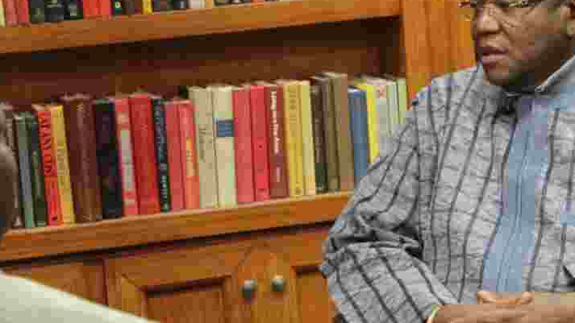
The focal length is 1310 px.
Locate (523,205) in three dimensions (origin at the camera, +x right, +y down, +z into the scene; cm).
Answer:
(41, 8, 229)

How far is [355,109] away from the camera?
2.97 metres

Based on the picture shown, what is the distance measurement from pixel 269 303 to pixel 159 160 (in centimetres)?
41

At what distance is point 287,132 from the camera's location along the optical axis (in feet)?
9.64

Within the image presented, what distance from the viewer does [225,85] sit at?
2.99 meters

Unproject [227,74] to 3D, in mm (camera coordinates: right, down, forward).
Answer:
(-144, -208, 3117)

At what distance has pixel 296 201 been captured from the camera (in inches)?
115

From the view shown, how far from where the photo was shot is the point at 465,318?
217cm

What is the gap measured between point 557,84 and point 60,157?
1101 mm

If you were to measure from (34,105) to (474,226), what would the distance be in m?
1.12

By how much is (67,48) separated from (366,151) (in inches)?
28.7

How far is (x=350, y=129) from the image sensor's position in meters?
2.97

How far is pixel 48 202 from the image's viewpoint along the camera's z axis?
2863mm

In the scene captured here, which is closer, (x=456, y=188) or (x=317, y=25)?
(x=456, y=188)

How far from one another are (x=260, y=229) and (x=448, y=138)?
2.18ft

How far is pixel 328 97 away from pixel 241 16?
0.27m

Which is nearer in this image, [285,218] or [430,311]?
[430,311]

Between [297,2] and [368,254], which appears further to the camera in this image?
[297,2]

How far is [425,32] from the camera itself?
9.77ft

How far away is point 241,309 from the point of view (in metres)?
2.94

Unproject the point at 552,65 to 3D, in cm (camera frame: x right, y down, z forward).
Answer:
(48, -17, 237)
